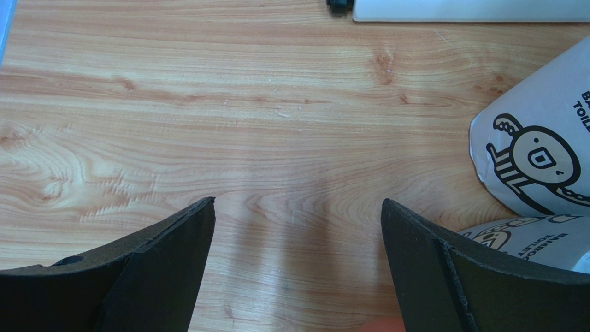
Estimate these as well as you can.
Need depth of the surface at <30, 124> from the camera.
(A) 52 cm
(B) 24 cm
B
Tell me how far it is between the surface at <366, 283> and the surface at <332, 56>.
(A) 18 cm
(B) 26 cm
A
Depth to the surface at <501, 22>, please.
(A) 36 cm
(B) 24 cm
(C) 53 cm
B
How far off is the surface at <366, 283> from whoever took this picture?
(A) 22 cm
(B) 12 cm
A
what depth is the surface at <332, 56> at
(A) 35 cm
(B) 17 cm
(C) 24 cm
(D) 51 cm
C
What's the range from the camera to the surface at <127, 104>?
(A) 24 cm
(B) 77 cm
(C) 14 cm
(D) 43 cm
A
Could you estimate how far the surface at <219, 68> is from the camera?
(A) 50 cm
(B) 25 cm
B
Camera-to-surface at <370, 283> range?
(A) 15 cm
(B) 21 cm
B
